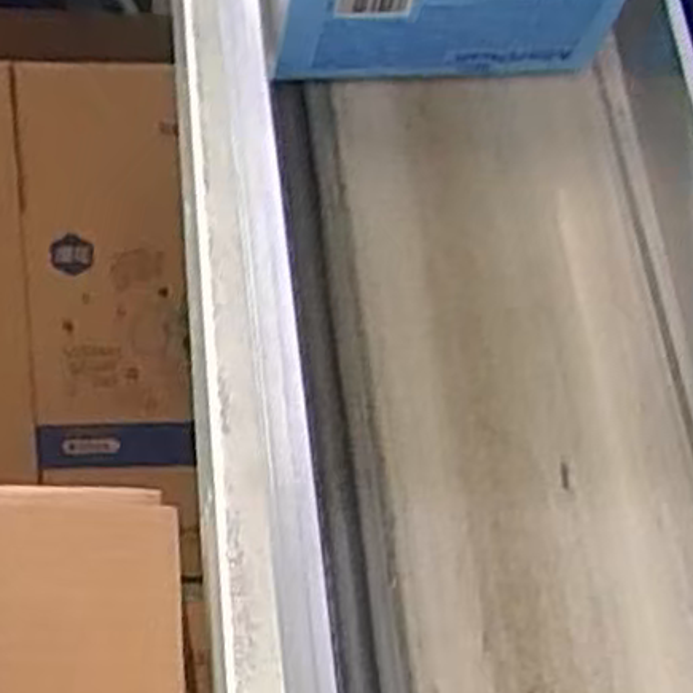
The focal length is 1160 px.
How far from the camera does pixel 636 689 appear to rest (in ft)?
1.31

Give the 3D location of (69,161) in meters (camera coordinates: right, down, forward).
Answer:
(-0.246, -0.164, 1.014)

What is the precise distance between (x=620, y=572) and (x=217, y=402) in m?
0.16

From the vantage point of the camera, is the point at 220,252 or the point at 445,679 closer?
the point at 445,679

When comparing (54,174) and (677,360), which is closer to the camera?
(677,360)

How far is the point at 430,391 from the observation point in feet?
1.43

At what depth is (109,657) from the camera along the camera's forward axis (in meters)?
0.41

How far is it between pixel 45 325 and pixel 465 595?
29.98 inches

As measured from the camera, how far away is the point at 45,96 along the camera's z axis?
3.223 ft

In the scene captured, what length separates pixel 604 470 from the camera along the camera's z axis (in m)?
0.43

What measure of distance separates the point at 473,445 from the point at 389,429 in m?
0.03

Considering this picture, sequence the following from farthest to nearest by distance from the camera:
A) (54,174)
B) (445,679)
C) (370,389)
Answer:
1. (54,174)
2. (370,389)
3. (445,679)

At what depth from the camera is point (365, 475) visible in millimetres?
415

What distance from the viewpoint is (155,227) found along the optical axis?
3.419 ft

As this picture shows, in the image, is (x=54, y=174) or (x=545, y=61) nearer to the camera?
(x=545, y=61)

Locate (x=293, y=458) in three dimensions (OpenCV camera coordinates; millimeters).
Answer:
(-17, 35, 363)

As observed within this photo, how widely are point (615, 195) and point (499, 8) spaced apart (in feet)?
0.32

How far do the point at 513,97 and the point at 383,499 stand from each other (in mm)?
192

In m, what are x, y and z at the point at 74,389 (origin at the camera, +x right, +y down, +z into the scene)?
(-0.264, 0.042, 1.110)

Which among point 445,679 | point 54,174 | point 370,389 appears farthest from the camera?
point 54,174

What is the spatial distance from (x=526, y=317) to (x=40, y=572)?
8.14 inches

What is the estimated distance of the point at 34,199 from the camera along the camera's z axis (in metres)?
1.03

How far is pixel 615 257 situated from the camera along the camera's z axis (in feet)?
1.56
